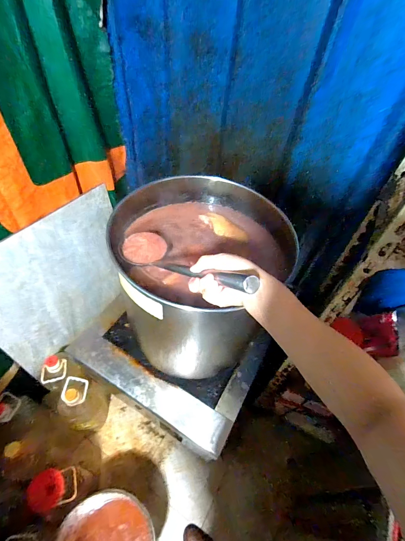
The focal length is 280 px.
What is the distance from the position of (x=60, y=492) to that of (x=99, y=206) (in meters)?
0.992

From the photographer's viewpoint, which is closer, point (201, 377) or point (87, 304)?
point (201, 377)

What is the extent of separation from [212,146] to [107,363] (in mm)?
875

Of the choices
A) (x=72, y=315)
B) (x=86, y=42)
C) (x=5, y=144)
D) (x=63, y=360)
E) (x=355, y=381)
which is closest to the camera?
(x=355, y=381)

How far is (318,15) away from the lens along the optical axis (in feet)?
2.090

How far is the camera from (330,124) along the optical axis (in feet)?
2.550

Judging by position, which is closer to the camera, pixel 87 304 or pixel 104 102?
pixel 104 102

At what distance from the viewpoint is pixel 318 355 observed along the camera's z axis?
0.362 metres

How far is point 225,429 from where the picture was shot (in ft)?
3.051

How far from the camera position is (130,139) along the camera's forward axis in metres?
1.128

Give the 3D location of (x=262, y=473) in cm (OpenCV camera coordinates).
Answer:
(26.6, 89.3, 121.5)

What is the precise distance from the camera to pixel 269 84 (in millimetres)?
786

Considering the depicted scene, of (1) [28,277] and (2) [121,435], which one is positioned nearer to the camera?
(1) [28,277]

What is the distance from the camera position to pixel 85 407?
3.554 ft

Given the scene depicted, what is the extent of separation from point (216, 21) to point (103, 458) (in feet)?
5.394

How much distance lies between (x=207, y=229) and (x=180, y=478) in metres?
1.077

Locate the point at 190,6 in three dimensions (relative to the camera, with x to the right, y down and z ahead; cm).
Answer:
(-3.4, -71.4, 74.6)

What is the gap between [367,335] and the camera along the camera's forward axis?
867 millimetres

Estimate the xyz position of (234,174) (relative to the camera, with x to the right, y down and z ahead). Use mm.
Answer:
(119, -352, 1008)

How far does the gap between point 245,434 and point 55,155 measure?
138.4cm

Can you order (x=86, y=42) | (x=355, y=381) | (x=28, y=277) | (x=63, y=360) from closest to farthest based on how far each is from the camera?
(x=355, y=381) < (x=86, y=42) < (x=28, y=277) < (x=63, y=360)

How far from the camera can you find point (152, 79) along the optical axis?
93.7 cm

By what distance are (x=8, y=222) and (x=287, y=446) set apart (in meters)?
1.359
